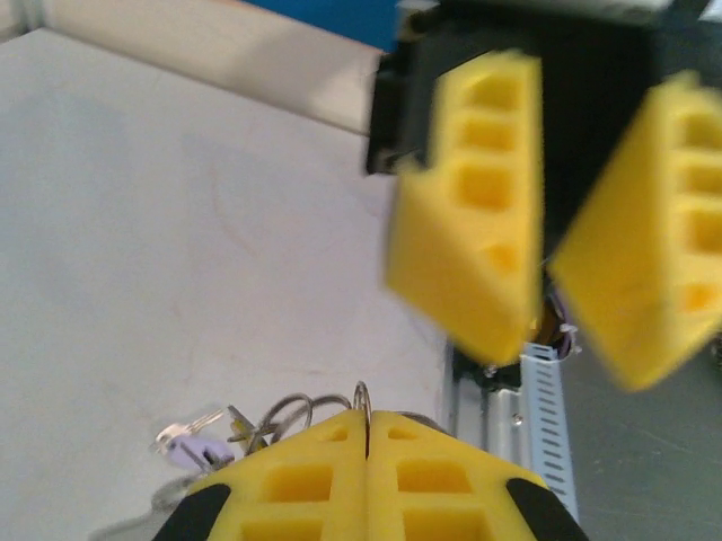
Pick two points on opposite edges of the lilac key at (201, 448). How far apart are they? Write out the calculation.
True size ≈ 2.2 cm
Edges: (198, 469), (203, 438)
Size in pixels = √((203 − 198)² + (469 − 438)²) = 31 px
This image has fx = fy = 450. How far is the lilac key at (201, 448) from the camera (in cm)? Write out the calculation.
Depth = focal length × true size ÷ size in pixels = 450 × 2.2 ÷ 31 = 31.9 cm
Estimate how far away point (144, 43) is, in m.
0.71
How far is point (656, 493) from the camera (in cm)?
40.2
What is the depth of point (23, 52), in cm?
63.9
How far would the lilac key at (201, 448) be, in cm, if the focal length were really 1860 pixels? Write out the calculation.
Depth = focal length × true size ÷ size in pixels = 1860 × 2.2 ÷ 31 = 132.0 cm
